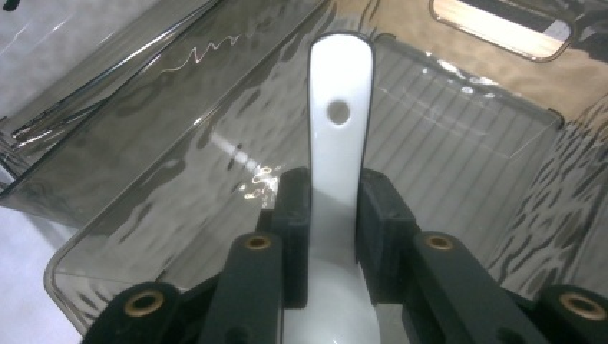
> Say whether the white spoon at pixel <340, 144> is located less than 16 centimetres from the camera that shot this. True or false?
true
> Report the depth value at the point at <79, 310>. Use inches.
4.6
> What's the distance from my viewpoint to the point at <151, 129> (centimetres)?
18.1
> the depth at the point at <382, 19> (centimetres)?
24.3
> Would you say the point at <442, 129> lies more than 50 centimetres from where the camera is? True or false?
false
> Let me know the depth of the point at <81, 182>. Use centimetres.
16.2
